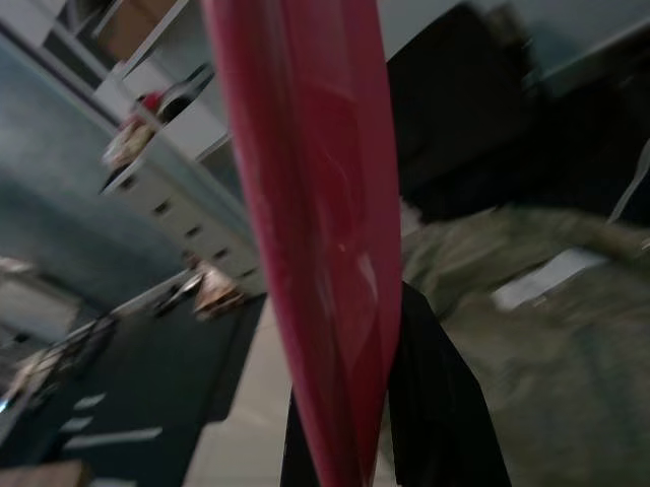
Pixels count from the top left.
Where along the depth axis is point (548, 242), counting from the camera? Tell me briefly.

Somewhere near 44.1 cm.

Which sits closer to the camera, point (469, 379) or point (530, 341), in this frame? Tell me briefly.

Point (469, 379) is nearer the lens.

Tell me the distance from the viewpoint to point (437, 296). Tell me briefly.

Close to 52.5 cm.

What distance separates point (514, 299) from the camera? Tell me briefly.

I'd estimate 46.7 cm.

